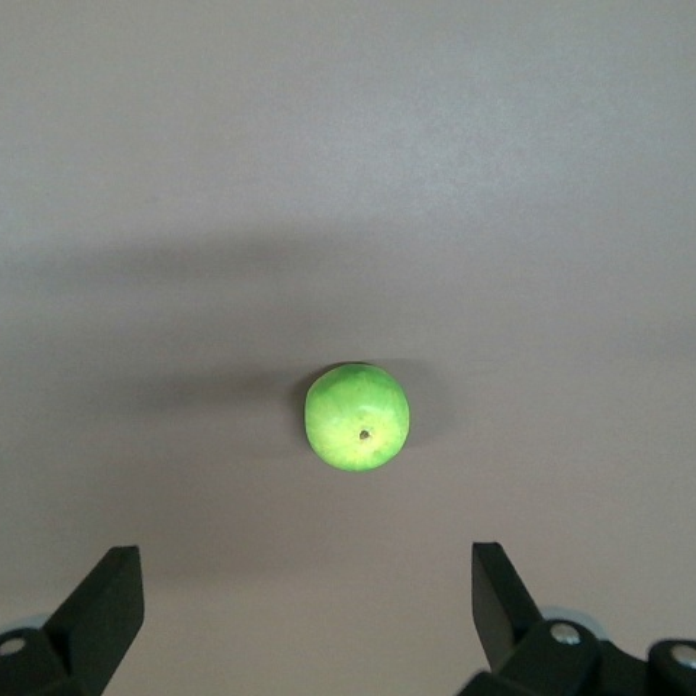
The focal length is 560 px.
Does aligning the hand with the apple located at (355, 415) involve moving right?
yes
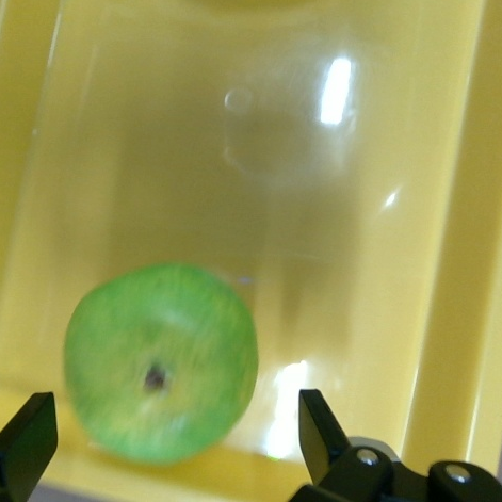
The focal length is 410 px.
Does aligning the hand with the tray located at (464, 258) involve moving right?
yes
